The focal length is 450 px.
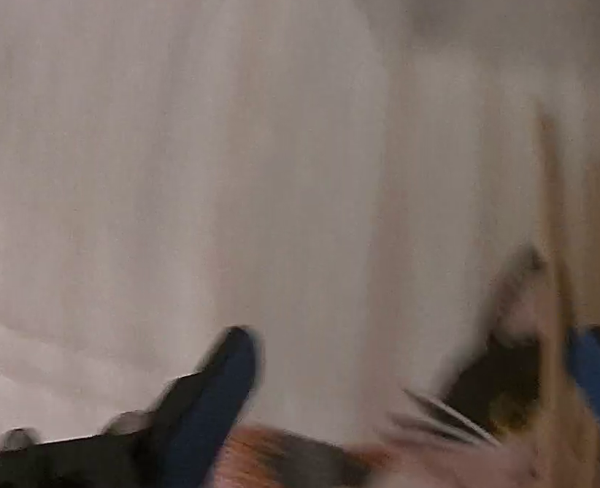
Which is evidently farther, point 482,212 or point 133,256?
point 133,256

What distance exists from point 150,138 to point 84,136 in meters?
0.037

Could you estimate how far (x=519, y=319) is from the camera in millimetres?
132

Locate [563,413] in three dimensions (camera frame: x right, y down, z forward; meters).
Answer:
(0.085, 0.060, 0.124)

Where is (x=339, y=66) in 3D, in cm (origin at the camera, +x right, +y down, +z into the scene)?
(1.2, -6.3, 15.1)

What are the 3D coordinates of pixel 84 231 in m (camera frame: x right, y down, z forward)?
(-0.092, -0.003, 0.172)

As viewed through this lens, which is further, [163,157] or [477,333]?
[163,157]

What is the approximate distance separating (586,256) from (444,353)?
5.9cm

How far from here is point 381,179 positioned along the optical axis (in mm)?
146

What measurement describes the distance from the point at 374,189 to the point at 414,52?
52 millimetres

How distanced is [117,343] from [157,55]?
114mm

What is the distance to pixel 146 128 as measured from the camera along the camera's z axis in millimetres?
167

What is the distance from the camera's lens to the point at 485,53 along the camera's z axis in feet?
0.457

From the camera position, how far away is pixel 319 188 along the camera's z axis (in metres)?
0.150

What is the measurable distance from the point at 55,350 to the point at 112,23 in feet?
0.472

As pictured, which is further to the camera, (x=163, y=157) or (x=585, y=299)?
(x=163, y=157)

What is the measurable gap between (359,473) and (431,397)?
39 millimetres

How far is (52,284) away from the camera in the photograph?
176mm

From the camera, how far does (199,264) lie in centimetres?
15.9

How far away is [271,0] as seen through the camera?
15.8 cm

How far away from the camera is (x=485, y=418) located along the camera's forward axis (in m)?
0.134
